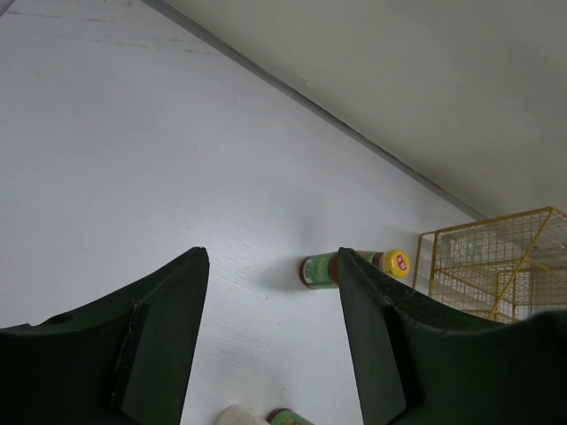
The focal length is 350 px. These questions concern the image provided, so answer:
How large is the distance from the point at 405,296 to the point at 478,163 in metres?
0.67

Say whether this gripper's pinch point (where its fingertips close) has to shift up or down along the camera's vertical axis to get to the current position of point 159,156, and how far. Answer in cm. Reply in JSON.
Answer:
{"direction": "up", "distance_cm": 10.0}

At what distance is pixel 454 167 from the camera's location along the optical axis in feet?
2.24

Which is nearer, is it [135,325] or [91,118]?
[135,325]

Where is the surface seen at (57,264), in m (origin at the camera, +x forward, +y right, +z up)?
(0.394, -0.263, -0.054)

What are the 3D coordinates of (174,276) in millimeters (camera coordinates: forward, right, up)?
(106, -34, -18)

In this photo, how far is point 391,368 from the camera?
0.07 meters

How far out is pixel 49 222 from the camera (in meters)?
0.40

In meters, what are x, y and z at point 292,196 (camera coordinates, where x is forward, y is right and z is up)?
(0.560, 0.011, 0.034)

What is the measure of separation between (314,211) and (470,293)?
0.40 m

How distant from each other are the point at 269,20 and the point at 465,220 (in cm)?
57.1

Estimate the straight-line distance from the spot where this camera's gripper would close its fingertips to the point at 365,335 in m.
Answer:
0.06

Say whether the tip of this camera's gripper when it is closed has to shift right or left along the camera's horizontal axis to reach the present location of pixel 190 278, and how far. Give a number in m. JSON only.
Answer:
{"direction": "left", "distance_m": 0.027}

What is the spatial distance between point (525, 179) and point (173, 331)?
749 mm

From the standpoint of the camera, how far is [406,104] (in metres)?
0.57

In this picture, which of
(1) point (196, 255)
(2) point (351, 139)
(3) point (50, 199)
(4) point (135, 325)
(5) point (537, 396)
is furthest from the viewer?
(2) point (351, 139)

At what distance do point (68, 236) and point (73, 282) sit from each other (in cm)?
5.3

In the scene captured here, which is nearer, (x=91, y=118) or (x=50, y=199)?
(x=50, y=199)

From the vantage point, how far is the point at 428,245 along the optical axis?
68.5cm

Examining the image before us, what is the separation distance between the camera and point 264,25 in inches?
20.24

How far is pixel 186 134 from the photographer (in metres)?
0.50

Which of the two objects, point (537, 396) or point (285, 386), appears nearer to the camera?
point (537, 396)

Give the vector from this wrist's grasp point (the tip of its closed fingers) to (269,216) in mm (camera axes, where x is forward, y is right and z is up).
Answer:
(384, -19, 18)

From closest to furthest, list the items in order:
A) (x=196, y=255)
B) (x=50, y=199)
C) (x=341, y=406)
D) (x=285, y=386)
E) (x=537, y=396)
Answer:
(x=537, y=396)
(x=196, y=255)
(x=50, y=199)
(x=285, y=386)
(x=341, y=406)

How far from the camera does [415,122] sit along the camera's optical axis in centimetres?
60.3

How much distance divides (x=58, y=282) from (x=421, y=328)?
439 millimetres

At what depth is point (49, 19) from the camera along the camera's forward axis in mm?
440
